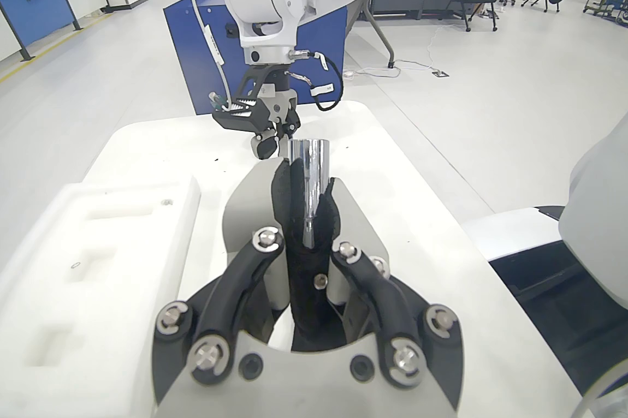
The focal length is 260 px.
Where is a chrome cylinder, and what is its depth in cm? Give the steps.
Location: (307, 155)
Endpoints: (308, 139), (308, 248)
Apparent size = 248 - 139 = 109 px
Actual size ≈ 5.2 cm
Distance from the camera = focal length · actual size / apparent size = 260 · 5.2 / 109 = 12.4 cm
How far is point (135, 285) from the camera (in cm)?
27.6
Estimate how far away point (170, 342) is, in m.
0.07
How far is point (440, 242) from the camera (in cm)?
35.2
